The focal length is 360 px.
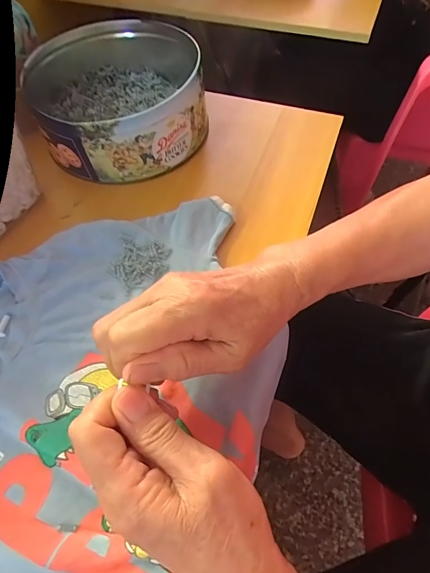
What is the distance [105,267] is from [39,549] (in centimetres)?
20.3

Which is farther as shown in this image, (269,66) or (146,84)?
(269,66)

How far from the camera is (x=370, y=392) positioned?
37.9 cm

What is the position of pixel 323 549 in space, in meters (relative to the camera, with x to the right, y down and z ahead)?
(0.195, 0.474, 0.641)

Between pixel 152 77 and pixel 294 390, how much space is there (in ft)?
1.405

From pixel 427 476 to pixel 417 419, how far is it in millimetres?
51

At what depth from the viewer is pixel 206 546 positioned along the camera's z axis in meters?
0.164

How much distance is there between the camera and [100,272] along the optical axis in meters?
0.316

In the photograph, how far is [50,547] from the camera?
0.213 m

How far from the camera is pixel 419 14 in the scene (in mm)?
652

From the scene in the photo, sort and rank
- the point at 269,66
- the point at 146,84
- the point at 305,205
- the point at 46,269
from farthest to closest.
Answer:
the point at 269,66
the point at 146,84
the point at 305,205
the point at 46,269

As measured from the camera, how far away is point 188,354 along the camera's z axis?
19.5cm

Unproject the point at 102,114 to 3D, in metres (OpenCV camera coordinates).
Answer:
(-0.134, -0.205, 0.425)

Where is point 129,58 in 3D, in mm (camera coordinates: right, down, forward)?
(-110, -293, 459)

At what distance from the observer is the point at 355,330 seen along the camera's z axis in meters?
0.381

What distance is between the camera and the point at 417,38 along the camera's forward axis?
2.144 feet

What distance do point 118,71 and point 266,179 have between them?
0.800 ft

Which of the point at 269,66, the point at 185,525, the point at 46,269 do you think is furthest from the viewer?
the point at 269,66

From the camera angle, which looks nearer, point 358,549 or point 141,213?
point 141,213

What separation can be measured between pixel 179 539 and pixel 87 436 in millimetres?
64

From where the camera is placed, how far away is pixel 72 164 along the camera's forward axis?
0.371 meters

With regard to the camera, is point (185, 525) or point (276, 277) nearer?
point (185, 525)

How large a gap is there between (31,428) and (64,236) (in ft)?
0.542
